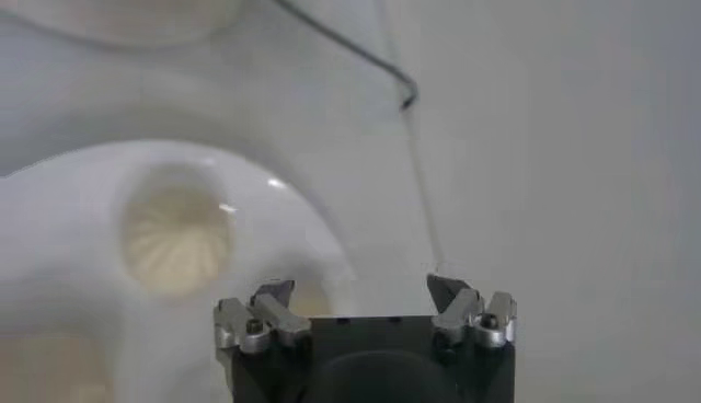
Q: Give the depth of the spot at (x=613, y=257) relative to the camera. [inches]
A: Depth: 14 inches.
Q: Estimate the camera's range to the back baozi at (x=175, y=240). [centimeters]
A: The back baozi at (x=175, y=240) sits about 25 centimeters away.
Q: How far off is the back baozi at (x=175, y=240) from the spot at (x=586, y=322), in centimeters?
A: That's roughly 41 centimeters.
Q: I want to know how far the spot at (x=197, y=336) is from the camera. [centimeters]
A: It's 27 centimeters away.
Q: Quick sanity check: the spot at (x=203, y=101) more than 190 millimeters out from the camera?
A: Yes
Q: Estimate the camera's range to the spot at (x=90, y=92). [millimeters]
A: 284 millimeters from the camera.
